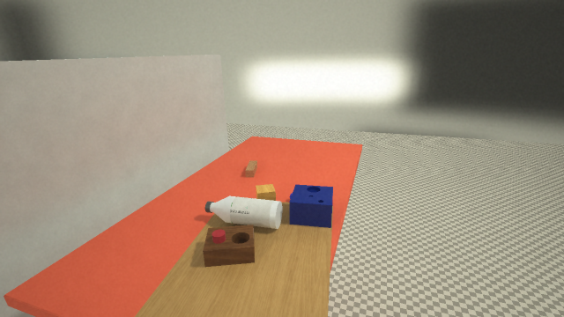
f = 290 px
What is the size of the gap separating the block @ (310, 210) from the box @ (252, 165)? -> 24.7 cm
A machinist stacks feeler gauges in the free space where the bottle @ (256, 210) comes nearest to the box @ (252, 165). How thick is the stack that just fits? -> 25.0 cm
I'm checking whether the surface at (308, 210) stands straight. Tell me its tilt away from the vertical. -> 0 deg
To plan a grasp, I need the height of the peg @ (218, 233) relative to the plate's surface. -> 1.7 cm
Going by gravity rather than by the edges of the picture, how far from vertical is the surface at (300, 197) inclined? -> 90 deg
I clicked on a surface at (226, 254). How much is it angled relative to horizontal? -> 90 deg
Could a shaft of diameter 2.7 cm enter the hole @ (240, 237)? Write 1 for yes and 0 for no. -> 1
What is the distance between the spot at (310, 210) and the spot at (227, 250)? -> 23.0 cm
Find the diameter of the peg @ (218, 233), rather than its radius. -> 2.8 cm
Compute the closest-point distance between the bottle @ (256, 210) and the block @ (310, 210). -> 2.2 cm
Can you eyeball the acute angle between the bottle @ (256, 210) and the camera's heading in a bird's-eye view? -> 75 deg
